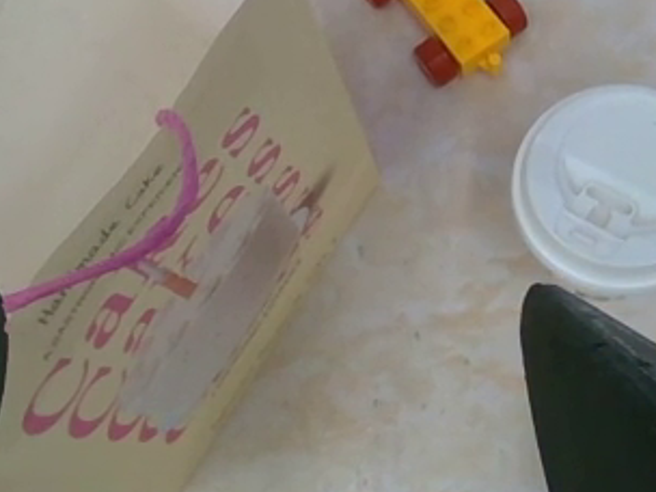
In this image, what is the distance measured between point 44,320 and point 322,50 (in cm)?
14.2

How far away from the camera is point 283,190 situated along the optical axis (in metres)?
0.39

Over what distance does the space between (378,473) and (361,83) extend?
0.721 ft

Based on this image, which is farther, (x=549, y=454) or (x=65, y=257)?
(x=65, y=257)

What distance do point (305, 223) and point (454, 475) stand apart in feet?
0.51

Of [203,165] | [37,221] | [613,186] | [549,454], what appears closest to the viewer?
[549,454]

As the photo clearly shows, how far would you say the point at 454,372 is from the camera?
501 millimetres

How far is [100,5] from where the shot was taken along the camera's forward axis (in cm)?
28.1

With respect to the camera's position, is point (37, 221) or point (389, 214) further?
point (389, 214)

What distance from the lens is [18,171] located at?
27.5 cm

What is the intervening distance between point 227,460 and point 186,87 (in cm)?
29.1

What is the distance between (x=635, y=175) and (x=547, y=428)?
27.1cm

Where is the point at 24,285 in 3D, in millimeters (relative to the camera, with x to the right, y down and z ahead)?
(-87, 11, 264)

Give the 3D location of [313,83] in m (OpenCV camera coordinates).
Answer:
(-0.006, -0.062, 0.353)

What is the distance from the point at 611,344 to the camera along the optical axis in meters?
0.12

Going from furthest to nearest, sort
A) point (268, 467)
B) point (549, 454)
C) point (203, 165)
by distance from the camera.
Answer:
point (268, 467)
point (203, 165)
point (549, 454)

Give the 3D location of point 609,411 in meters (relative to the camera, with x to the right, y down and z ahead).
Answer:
(0.033, 0.019, 0.114)

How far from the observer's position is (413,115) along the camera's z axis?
53.8cm

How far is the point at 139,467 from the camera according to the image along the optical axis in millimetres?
423

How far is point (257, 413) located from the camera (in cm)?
51.6

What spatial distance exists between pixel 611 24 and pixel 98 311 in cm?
35.3

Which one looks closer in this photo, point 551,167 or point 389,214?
point 551,167

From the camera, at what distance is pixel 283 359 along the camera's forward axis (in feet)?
1.70
